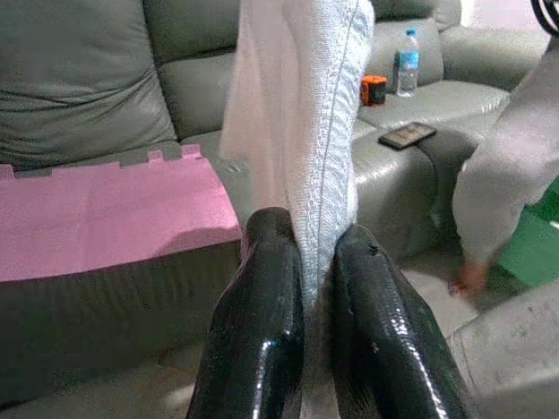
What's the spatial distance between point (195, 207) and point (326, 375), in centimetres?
approximately 69.0 centimetres
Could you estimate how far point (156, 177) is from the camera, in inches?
approximately 33.0 inches
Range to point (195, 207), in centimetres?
approximately 73.9 centimetres
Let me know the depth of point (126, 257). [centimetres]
approximately 62.5 centimetres
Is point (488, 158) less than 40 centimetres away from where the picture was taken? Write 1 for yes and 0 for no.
0
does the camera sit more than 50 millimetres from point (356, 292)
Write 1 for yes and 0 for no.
1
